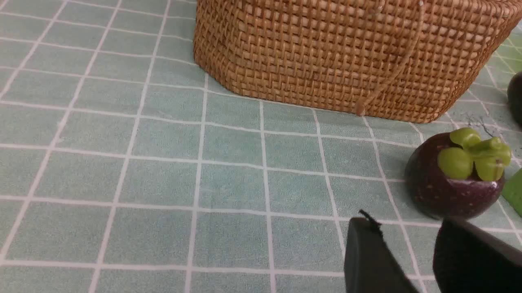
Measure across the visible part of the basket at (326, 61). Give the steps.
True size ≈ 25.1 cm
Opposite edges: (195, 61), (487, 61)
Size in the image = 487 − 195 = 292 px
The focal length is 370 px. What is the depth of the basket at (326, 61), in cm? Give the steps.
Distance from the camera = focal length × true size ÷ size in the image = 370 × 25.1 ÷ 292 = 31.8 cm
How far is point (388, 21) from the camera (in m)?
0.270
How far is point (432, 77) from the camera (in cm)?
30.2
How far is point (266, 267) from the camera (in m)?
0.221
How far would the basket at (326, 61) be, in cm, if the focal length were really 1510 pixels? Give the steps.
Distance from the camera = focal length × true size ÷ size in the image = 1510 × 25.1 ÷ 292 = 129.8 cm
